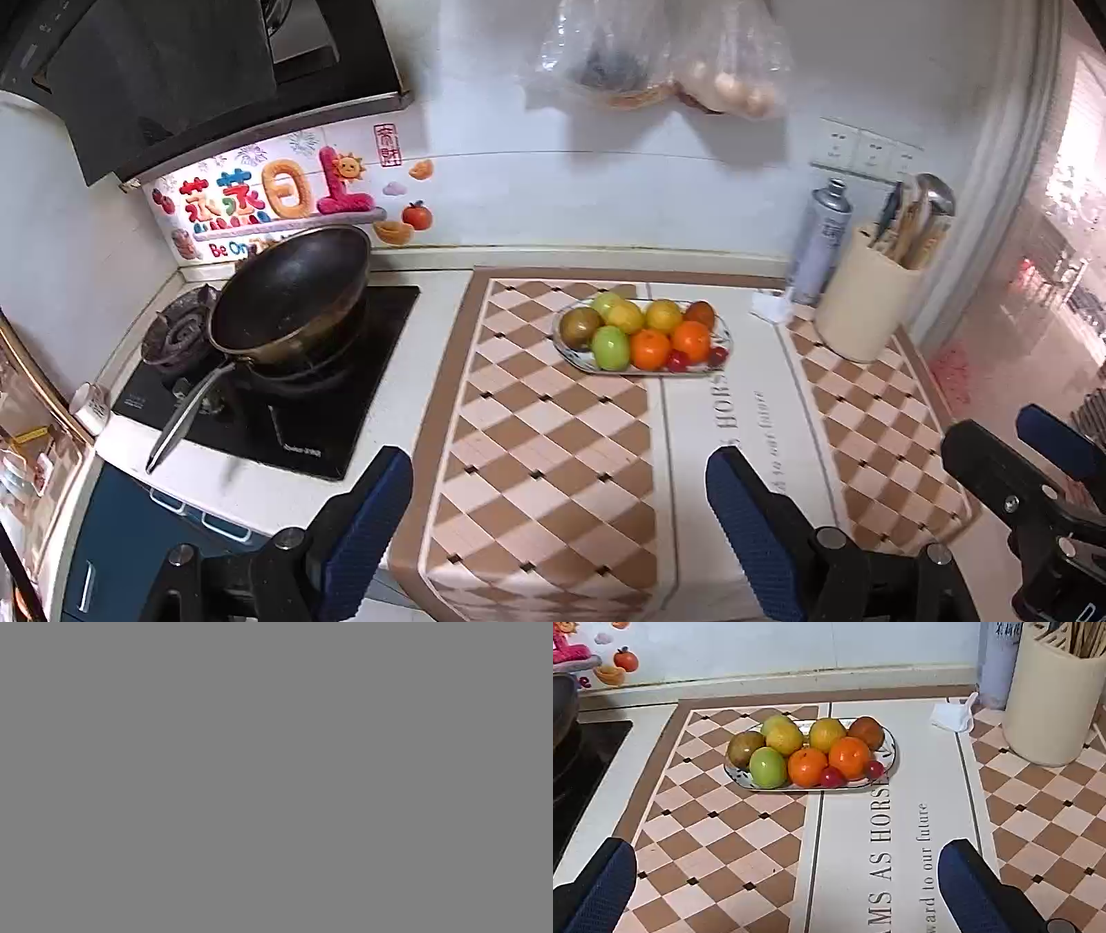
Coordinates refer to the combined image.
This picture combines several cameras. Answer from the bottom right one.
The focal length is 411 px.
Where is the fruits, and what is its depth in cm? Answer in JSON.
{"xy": [812, 754], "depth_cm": 60.1}
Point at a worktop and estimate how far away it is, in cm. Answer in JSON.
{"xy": [1074, 830], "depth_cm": 46.5}
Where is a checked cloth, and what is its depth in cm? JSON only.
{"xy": [714, 864], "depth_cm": 54.9}
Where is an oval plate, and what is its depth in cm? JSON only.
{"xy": [889, 759], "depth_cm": 61.5}
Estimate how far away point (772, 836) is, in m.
0.570
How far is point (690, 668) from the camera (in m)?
0.825
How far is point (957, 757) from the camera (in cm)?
61.6
